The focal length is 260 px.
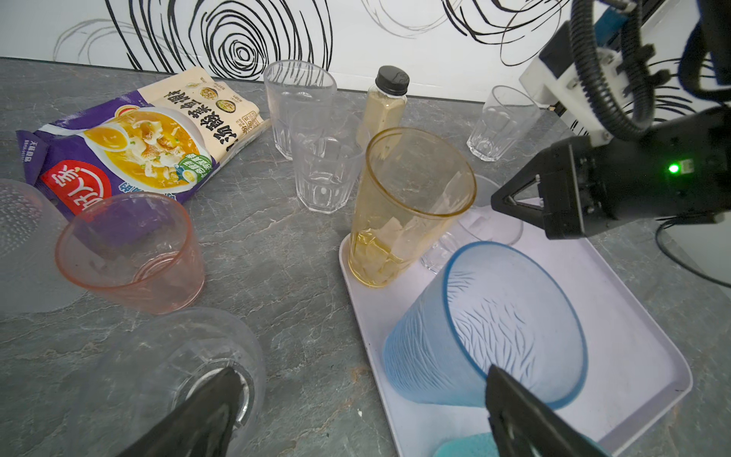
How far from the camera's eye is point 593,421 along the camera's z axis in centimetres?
25.8

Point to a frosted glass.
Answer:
[23, 244]

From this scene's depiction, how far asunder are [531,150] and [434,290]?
1.702ft

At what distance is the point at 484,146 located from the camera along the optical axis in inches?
17.58

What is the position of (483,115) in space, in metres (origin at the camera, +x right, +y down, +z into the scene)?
(0.199, -0.180, 0.425)

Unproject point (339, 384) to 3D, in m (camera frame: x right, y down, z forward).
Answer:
(-0.021, 0.125, 0.226)

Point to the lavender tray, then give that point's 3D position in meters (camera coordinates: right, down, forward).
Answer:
[632,317], at (0.361, 0.106, 0.342)

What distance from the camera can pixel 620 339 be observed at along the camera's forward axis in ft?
1.047

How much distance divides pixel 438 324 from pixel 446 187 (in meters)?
0.112

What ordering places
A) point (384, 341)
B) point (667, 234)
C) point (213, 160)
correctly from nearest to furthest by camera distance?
1. point (384, 341)
2. point (213, 160)
3. point (667, 234)

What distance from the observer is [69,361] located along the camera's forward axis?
0.193 meters

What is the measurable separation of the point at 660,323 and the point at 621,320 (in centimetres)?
7.3

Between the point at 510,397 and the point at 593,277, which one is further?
the point at 593,277

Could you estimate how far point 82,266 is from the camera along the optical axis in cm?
17.2

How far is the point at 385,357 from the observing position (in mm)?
230

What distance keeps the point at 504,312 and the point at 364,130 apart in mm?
288

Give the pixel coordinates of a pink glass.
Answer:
[130,254]

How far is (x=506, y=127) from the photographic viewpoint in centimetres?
40.9

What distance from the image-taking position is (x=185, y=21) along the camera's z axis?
384 mm

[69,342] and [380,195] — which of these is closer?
[380,195]
